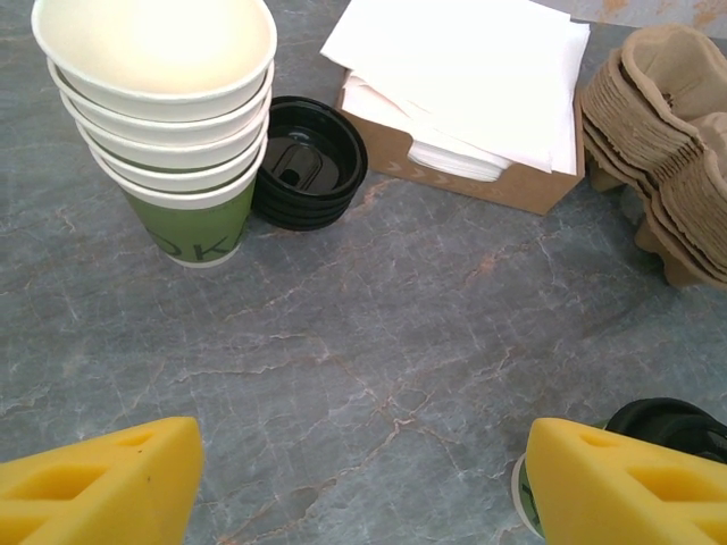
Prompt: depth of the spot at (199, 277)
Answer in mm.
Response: Approximately 314 mm

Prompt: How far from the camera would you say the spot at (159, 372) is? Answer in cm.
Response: Approximately 28.2 cm

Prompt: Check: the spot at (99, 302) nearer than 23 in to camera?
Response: Yes

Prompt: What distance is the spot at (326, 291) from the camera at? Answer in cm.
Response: Approximately 33.0 cm

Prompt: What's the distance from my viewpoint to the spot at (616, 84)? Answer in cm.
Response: Approximately 35.5 cm

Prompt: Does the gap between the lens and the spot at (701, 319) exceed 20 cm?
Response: Yes

